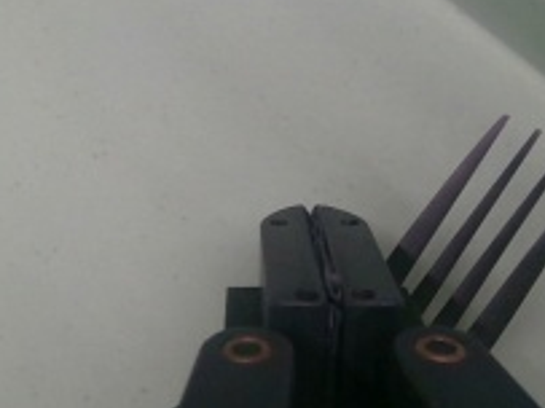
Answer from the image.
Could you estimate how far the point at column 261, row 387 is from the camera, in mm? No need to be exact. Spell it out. sixty-four millimetres
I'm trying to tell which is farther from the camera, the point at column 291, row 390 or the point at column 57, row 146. the point at column 57, row 146
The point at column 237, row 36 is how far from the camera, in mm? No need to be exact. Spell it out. one hundred thirty-two millimetres
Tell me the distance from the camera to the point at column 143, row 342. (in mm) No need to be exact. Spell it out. one hundred thirteen millimetres
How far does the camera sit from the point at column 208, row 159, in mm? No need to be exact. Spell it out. one hundred twenty-three millimetres
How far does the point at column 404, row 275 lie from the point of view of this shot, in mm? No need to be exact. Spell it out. one hundred four millimetres
